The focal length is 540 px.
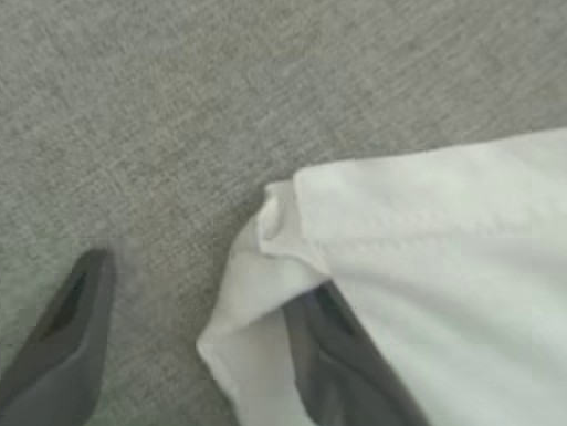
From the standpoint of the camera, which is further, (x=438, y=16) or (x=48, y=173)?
(x=438, y=16)

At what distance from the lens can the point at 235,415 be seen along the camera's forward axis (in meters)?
0.092

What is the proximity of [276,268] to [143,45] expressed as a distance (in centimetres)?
4.8

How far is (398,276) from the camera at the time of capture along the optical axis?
0.102 meters

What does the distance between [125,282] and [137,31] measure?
0.153 feet

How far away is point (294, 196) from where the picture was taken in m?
0.100

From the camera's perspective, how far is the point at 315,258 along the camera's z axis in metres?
0.098

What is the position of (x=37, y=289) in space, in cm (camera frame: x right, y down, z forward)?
(-4.2, 1.3, 8.7)

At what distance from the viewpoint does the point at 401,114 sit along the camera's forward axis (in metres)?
0.107

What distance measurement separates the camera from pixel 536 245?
0.109 m

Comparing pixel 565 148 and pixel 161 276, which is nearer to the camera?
pixel 161 276

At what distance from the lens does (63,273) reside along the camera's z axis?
0.289 ft

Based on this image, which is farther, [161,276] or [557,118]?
[557,118]

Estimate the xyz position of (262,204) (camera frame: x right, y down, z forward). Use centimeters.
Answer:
(-0.4, -0.2, 9.8)

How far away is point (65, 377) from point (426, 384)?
2.46 inches

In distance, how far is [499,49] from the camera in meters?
0.113

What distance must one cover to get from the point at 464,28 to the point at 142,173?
68mm

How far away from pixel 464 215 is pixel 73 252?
0.234 feet

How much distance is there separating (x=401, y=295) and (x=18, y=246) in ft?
0.225

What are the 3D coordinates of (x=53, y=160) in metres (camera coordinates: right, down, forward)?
(-0.041, -0.010, 0.090)

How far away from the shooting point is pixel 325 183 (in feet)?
0.332
